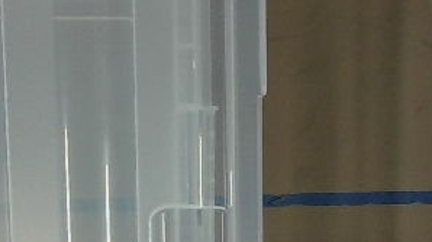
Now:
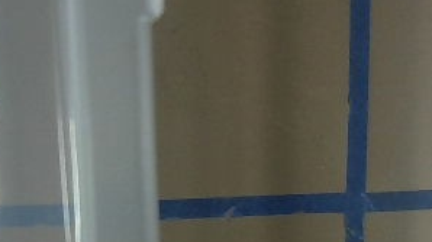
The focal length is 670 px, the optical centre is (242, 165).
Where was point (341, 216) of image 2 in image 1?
out of view
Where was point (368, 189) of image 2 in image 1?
out of view
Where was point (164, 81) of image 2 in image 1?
out of view
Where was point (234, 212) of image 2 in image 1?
out of view
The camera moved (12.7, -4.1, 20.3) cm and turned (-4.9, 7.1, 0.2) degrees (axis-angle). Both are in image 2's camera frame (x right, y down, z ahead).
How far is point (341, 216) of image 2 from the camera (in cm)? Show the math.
Match in image 1: out of view, so can't triangulate
Depth ~ 33.1 cm
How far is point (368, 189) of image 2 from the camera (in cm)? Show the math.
Match in image 1: out of view, so can't triangulate
Depth ~ 33.0 cm
